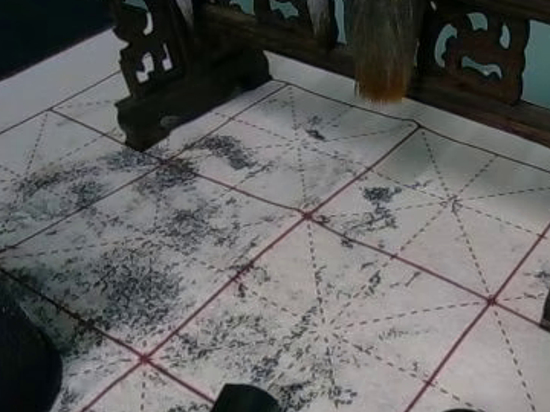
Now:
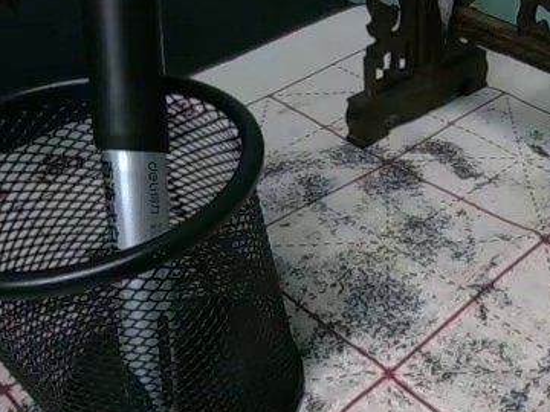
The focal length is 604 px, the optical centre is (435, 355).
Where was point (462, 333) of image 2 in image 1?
[220, 312]
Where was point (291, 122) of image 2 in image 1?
[70, 133]
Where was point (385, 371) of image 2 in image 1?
[141, 357]
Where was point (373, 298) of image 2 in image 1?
[135, 291]
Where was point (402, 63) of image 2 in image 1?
[167, 64]
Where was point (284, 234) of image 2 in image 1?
[50, 241]
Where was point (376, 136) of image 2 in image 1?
[155, 138]
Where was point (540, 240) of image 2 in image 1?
[302, 217]
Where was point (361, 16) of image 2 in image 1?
hidden
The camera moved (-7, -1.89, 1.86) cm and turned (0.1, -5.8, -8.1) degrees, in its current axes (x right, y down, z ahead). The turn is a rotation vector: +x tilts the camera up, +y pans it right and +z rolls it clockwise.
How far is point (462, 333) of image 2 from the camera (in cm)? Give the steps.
Same point in image 1: (220, 312)
Lens distortion: small
With the camera's turn undone = (220, 312) rotated by (-0.1, 5.8, 8.1) degrees = (294, 290)
Parallax in x = 294 - 462 = -168 px
Pixels from centre = 294 - 435 = -141 px
Depth = (focal length * move right - pixels from centre * move ahead) / parallax = (604 * (-7) - (-141) * 1.86) / (-168) = (-4228 - (-262.26)) / (-168) = -3965.74 / (-168) = 23.6 cm
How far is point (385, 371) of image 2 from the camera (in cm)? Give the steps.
Same point in image 1: (141, 357)
Lens distortion: small
With the camera's turn undone = (141, 357) rotated by (-0.1, 5.8, 8.1) degrees = (216, 322)
Parallax in x = 216 - 385 = -169 px
Pixels from centre = 216 - 435 = -219 px
Depth = (focal length * move right - pixels from centre * move ahead) / parallax = (604 * (-7) - (-219) * 1.86) / (-169) = (-4228 - (-407.34)) / (-169) = -3820.66 / (-169) = 22.6 cm
